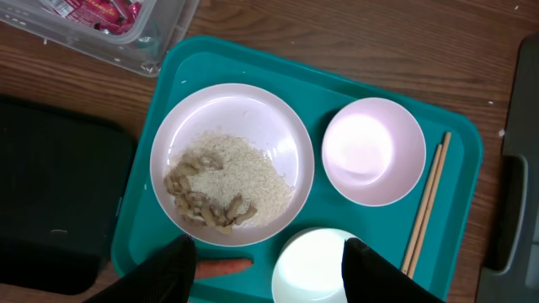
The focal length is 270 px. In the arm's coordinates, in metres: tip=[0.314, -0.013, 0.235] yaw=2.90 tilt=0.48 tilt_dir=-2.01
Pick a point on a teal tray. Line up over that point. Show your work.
Teal tray: at (206, 61)
Where the gripper would land: (249, 184)
Offset right in the image ~ -0.052 m
Offset up in the image ~ 0.146 m
Image right, in the arm's axes = (cos(yaw), sin(yaw)) = (cos(2.90), sin(2.90)) = (-0.971, 0.239)
Image up, in the arm's axes = (-sin(yaw), cos(yaw)) = (-0.239, -0.971)
Move = offset right * image right + offset up * image up = -0.052 * (-0.971, 0.239) + 0.146 * (-0.239, -0.971) = (0.016, -0.154) m
New position = tip + move = (0.314, -0.013) + (0.016, -0.154) = (0.330, -0.167) m
Distance to move = sqrt(0.016**2 + (-0.154)**2) = 0.155 m
Lined up to begin with (within 0.02 m)? 0.155 >= 0.02, so no
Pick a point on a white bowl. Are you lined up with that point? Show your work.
White bowl: at (237, 109)
Where the gripper would land: (249, 184)
Offset right in the image ~ -0.015 m
Offset up in the image ~ 0.088 m
Image right, in the arm's axes = (cos(yaw), sin(yaw)) = (cos(2.90), sin(2.90)) = (-0.971, 0.239)
Image up, in the arm's axes = (-sin(yaw), cos(yaw)) = (-0.239, -0.971)
Move = offset right * image right + offset up * image up = -0.015 * (-0.971, 0.239) + 0.088 * (-0.239, -0.971) = (-0.006, -0.089) m
New position = tip + move = (0.314, -0.013) + (-0.006, -0.089) = (0.308, -0.102) m
Distance to move = sqrt((-0.006)**2 + (-0.089)**2) = 0.089 m
Lined up (within 0.02 m)? 0.089 >= 0.02, so no
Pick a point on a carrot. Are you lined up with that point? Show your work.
Carrot: at (212, 268)
Where the gripper would land: (249, 184)
Offset right in the image ~ -0.041 m
Offset up in the image ~ -0.097 m
Image right, in the arm's axes = (cos(yaw), sin(yaw)) = (cos(2.90), sin(2.90)) = (-0.971, 0.239)
Image up, in the arm's axes = (-sin(yaw), cos(yaw)) = (-0.239, -0.971)
Move = offset right * image right + offset up * image up = -0.041 * (-0.971, 0.239) + (-0.097) * (-0.239, -0.971) = (0.063, 0.084) m
New position = tip + move = (0.314, -0.013) + (0.063, 0.084) = (0.377, 0.071) m
Distance to move = sqrt(0.063**2 + 0.084**2) = 0.105 m
Lined up (within 0.02 m)? 0.105 >= 0.02, so no
